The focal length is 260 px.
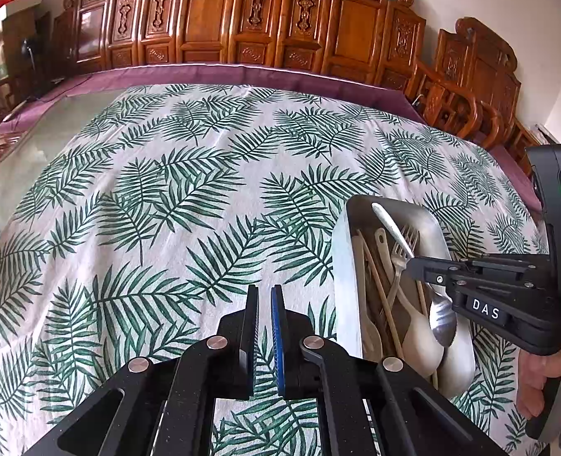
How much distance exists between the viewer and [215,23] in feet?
2.828

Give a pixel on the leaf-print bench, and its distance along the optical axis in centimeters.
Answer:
(141,217), 26.3 centimeters

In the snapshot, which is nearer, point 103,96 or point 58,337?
point 58,337

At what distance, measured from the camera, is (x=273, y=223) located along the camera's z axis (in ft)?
0.935

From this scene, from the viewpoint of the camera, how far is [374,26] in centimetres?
84.6

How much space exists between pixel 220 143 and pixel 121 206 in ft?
0.580

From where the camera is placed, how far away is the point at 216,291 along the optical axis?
226 mm

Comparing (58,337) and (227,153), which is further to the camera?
(227,153)

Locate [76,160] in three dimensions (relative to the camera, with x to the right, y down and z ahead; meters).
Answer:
(-0.337, -0.115, 0.311)

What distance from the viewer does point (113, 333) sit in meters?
0.180

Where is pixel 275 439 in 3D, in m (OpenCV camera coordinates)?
(-0.001, 0.168, 0.151)

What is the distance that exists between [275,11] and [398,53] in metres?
0.610

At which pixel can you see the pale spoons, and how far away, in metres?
[421, 339], 0.192 metres

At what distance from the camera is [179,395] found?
53mm

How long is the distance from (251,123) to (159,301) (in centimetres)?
33.2

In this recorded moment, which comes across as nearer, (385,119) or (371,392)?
(371,392)

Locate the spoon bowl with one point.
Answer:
[442,320]

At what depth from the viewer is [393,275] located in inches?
10.05

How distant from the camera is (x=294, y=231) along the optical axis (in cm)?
28.2

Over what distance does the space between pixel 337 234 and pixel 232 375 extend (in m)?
0.204
